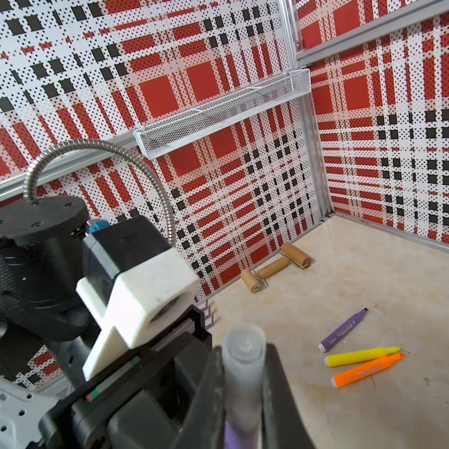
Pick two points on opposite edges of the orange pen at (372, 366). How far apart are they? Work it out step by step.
Physical span ≈ 12.4 cm
Edges: (331, 384), (403, 354)
Span in pixels = √((403 - 331)² + (384 - 354)²) = 78 px
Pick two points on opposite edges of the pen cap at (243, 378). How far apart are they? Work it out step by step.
Physical span ≈ 1.1 cm
Edges: (224, 377), (261, 379)
Span in pixels = √((261 - 224)² + (379 - 377)²) = 37 px
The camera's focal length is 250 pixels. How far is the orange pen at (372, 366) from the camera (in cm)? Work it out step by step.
Distance = focal length × physical span / span in pixels = 250 × 12.4 / 78 = 39.7 cm
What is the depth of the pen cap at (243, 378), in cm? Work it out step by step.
Distance = focal length × physical span / span in pixels = 250 × 1.1 / 37 = 7.4 cm
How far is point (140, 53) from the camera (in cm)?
53.9
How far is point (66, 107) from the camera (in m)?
0.50
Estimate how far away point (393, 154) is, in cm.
61.8
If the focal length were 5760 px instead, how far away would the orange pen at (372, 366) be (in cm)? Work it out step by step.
Distance = focal length × physical span / span in pixels = 5760 × 12.4 / 78 = 915.7 cm
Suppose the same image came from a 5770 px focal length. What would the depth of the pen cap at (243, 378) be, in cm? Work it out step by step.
Distance = focal length × physical span / span in pixels = 5770 × 1.1 / 37 = 171.5 cm
